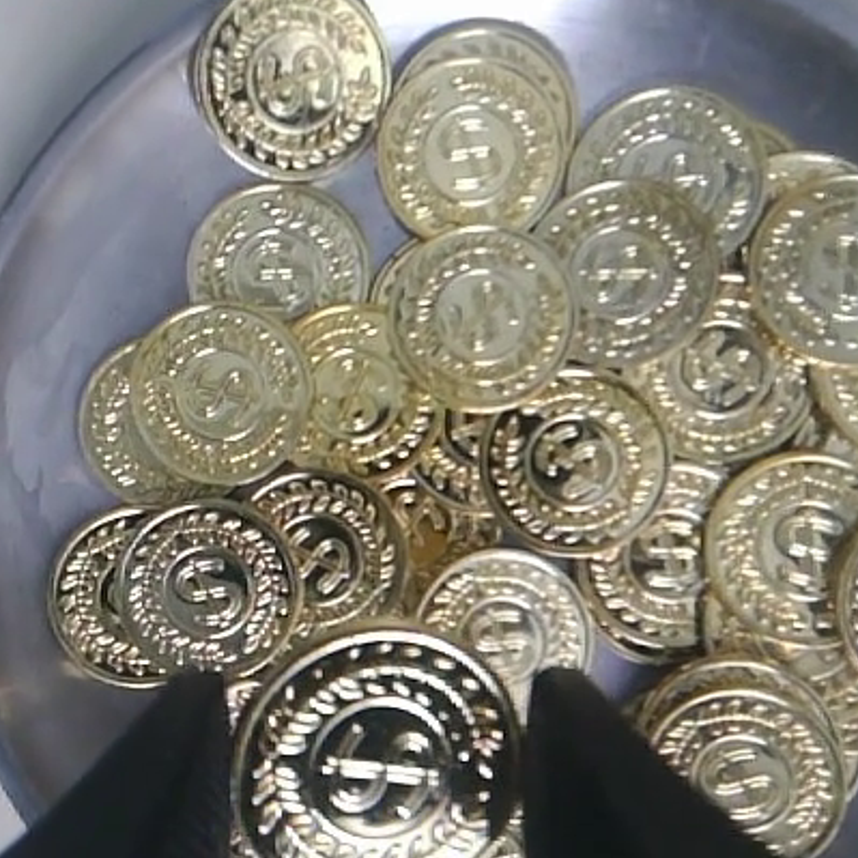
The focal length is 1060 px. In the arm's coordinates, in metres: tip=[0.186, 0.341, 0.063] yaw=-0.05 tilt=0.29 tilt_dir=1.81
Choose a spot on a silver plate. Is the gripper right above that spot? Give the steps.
Silver plate: pixel (80, 265)
Going straight down, the gripper lands at: (380, 750)
Offset right in the picture ~ -0.061 m
Offset up in the picture ~ 0.061 m
Picture right, in the arm's axes = (cos(yaw), sin(yaw)) = (cos(-0.05), sin(-0.05)) = (0.999, -0.050)
Picture up, in the arm's axes = (-sin(yaw), cos(yaw)) = (0.050, 0.999)
Move = offset right * picture right + offset up * picture up = -0.061 * (0.999, -0.050) + 0.061 * (0.050, 0.999) = (-0.058, 0.064) m
New position = tip + move = (0.186, 0.341) + (-0.058, 0.064) = (0.128, 0.405) m
Distance to move = sqrt((-0.058)**2 + 0.064**2) = 0.086 m
Lined up (within 0.02 m)? 0.086 >= 0.02, so no
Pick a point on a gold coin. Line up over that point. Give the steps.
Gold coin: pixel (291, 61)
Going straight down, the gripper lands at: (380, 750)
Offset right in the picture ~ -0.022 m
Offset up in the picture ~ 0.097 m
Picture right, in the arm's axes = (cos(yaw), sin(yaw)) = (cos(-0.05), sin(-0.05)) = (0.999, -0.050)
Picture up, in the arm's axes = (-sin(yaw), cos(yaw)) = (0.050, 0.999)
Move = offset right * picture right + offset up * picture up = -0.022 * (0.999, -0.050) + 0.097 * (0.050, 0.999) = (-0.017, 0.098) m
New position = tip + move = (0.186, 0.341) + (-0.017, 0.098) = (0.169, 0.439) m
Distance to move = sqrt((-0.017)**2 + 0.098**2) = 0.099 m
Lined up before the move (within 0.02 m)? 0.099 >= 0.02, so no
